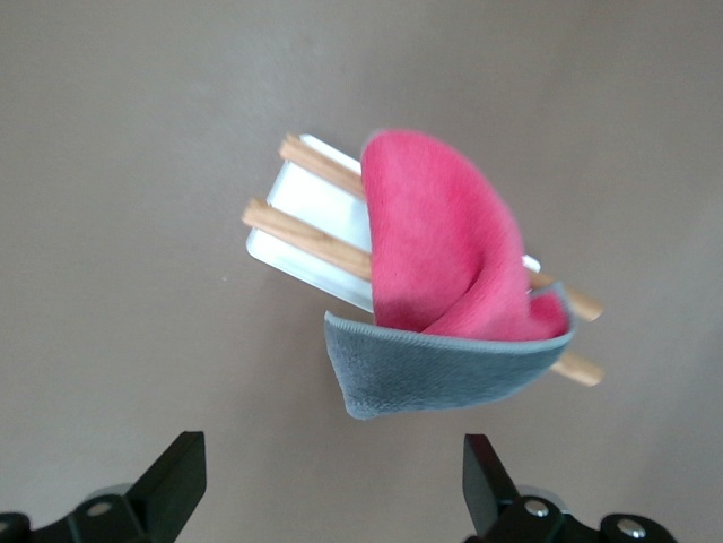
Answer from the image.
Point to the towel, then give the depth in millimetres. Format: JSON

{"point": [440, 248], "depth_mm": 241}

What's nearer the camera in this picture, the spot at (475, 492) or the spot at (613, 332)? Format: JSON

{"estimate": "spot at (475, 492)"}

